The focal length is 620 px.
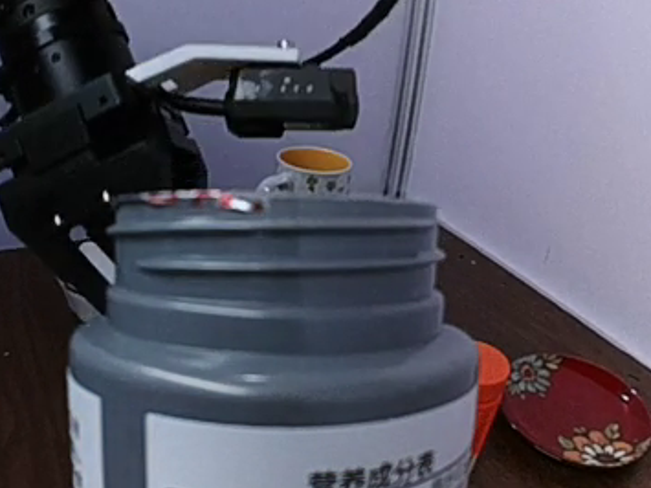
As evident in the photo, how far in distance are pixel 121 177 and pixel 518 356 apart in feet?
1.680

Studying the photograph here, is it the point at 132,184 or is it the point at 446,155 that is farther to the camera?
the point at 446,155

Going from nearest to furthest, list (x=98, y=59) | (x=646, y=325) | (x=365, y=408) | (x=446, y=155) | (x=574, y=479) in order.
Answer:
(x=365, y=408) → (x=98, y=59) → (x=574, y=479) → (x=646, y=325) → (x=446, y=155)

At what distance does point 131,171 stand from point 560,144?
64.6 cm

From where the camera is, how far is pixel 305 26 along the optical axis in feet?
2.696

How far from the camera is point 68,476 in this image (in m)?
0.401

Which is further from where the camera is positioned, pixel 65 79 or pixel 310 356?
pixel 65 79

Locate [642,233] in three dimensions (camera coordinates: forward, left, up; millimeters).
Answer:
(647, -361, 8)

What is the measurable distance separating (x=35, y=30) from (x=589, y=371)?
1.838 ft

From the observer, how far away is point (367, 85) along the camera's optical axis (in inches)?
36.48

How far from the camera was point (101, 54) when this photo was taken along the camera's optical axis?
23.7 centimetres

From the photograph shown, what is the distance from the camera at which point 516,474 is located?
46.9 cm

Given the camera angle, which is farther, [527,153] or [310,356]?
[527,153]

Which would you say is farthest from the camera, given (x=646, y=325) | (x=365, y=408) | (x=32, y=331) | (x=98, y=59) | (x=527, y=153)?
(x=527, y=153)

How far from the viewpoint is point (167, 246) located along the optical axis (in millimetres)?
60

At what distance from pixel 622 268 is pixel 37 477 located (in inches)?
24.94

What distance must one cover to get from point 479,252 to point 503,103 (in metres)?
0.203

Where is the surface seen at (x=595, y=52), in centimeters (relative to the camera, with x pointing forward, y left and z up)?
(67.0, -32.4, 22.1)

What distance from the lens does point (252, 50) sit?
0.238 metres

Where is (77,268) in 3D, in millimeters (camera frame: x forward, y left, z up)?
(218, 91, -10)

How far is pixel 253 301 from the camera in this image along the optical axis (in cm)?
5.8

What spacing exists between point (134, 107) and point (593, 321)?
65.3 centimetres

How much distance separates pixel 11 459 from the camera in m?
0.400
